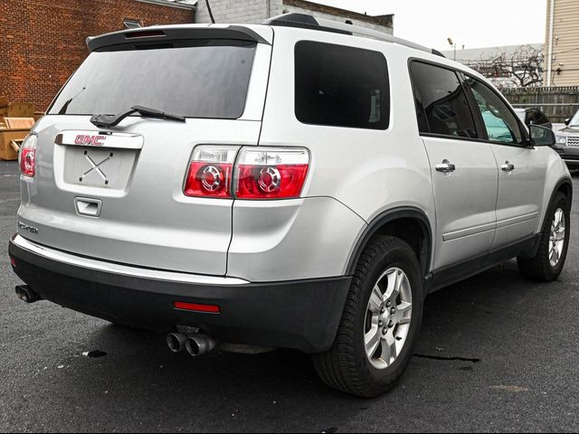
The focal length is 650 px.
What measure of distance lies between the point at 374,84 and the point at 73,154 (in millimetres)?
1582

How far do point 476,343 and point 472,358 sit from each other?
1.00ft

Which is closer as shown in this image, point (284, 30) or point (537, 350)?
point (284, 30)

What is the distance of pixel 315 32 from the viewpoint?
3.21 meters

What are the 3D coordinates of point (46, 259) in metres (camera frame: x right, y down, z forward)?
(-1.20, 0.21, 3.21)

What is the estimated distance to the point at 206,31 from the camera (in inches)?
121

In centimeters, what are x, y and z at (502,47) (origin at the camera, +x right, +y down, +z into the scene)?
(1731, -1378, 5291)

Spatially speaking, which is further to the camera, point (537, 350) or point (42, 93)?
point (42, 93)

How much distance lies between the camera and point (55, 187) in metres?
3.21

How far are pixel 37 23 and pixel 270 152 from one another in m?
22.8

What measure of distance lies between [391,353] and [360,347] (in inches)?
14.9

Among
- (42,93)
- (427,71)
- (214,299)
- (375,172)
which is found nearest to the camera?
(214,299)

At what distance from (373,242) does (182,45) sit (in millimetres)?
1347

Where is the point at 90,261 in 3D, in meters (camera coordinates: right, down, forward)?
(-0.93, 0.21, 3.04)

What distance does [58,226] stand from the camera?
3191mm

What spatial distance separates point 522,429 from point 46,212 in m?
2.54

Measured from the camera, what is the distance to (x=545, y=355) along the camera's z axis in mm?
3992

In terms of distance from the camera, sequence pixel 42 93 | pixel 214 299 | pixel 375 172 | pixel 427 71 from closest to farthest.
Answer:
1. pixel 214 299
2. pixel 375 172
3. pixel 427 71
4. pixel 42 93

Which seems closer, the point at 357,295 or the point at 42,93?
the point at 357,295

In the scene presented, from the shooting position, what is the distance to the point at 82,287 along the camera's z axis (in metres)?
3.04

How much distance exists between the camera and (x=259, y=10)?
86.9 feet

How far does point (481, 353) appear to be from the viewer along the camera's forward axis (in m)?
4.04

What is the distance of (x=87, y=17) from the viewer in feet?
79.2
